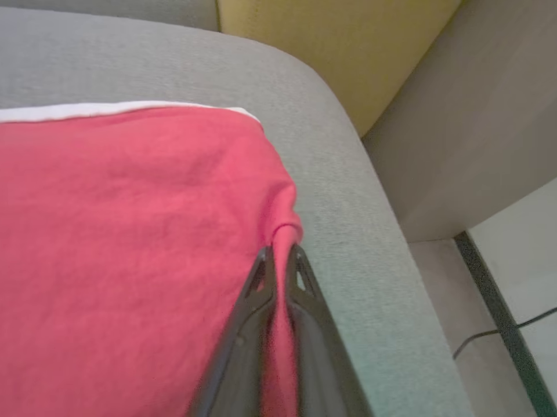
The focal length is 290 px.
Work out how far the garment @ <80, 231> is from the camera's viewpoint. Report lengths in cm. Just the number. 13.0
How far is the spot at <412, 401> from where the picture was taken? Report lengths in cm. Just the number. 15.2
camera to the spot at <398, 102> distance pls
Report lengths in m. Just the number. 0.523
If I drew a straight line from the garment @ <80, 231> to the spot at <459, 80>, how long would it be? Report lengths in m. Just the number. 0.501
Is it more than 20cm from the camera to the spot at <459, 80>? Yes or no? Yes.
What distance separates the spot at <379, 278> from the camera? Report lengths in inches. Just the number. 7.7
